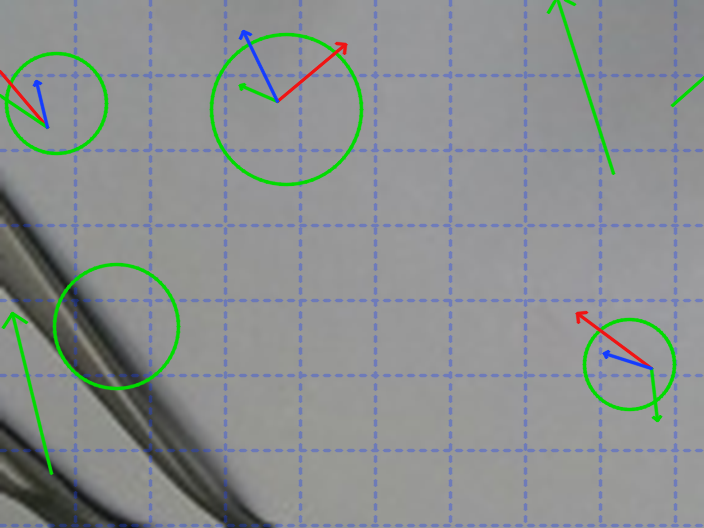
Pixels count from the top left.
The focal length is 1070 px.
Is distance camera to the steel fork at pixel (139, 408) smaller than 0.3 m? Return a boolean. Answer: true
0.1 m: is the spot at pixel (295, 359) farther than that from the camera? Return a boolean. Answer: true
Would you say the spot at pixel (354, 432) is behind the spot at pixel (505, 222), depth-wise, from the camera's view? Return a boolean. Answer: true
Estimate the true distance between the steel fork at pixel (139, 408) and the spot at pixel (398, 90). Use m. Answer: 0.104 m
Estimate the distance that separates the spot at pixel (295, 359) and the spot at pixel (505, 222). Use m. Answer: Best guess: 0.059 m.
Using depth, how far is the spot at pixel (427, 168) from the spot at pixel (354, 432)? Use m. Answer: Close to 0.076 m.
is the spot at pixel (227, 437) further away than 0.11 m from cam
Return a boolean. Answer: true
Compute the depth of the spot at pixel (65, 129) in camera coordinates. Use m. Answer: Somewhere near 0.193 m.
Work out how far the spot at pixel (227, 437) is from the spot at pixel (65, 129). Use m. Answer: Estimated: 0.083 m.
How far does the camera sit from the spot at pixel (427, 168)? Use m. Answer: That's 0.180 m.
